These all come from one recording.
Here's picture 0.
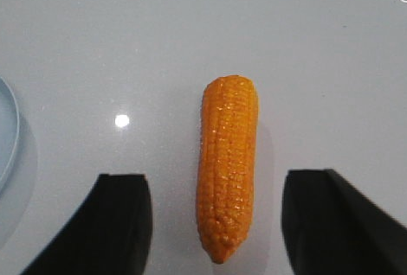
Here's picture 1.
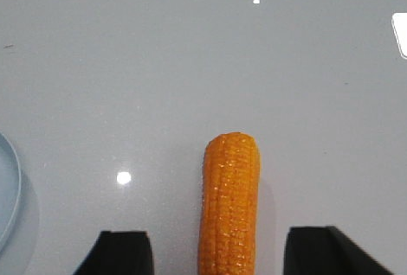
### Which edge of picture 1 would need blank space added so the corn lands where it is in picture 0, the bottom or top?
Bottom.

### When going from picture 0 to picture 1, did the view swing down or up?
Up.

